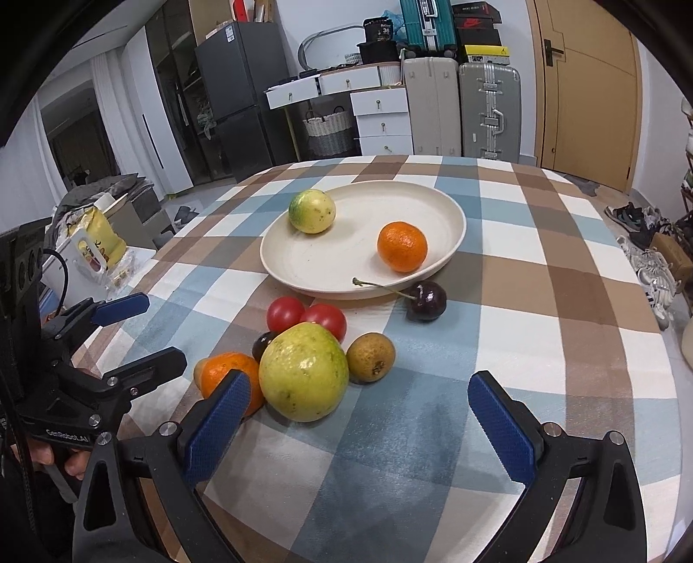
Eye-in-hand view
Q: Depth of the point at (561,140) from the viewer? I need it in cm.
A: Approximately 141.6cm.
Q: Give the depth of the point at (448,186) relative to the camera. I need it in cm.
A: 34.1cm from the camera.
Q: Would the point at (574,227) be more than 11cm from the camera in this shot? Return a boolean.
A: true
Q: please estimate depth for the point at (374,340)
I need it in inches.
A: The camera is 6.0in from the point at (374,340).
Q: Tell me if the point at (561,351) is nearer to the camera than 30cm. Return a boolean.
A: true
